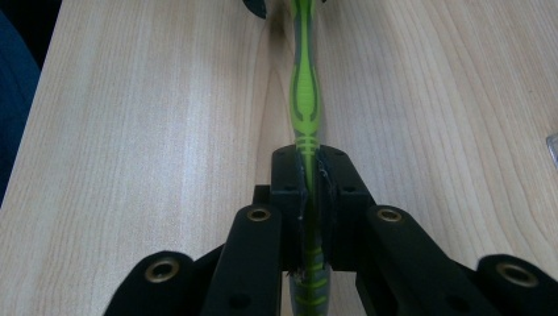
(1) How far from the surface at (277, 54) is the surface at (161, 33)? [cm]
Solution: 7.0 centimetres.
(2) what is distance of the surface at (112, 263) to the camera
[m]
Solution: 0.123 metres.
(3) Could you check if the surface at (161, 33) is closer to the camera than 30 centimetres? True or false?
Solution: True.
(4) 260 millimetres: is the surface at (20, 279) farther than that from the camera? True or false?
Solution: False.
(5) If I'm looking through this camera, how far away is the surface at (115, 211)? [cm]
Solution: 13.1 centimetres.
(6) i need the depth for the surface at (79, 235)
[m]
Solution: 0.127 metres.
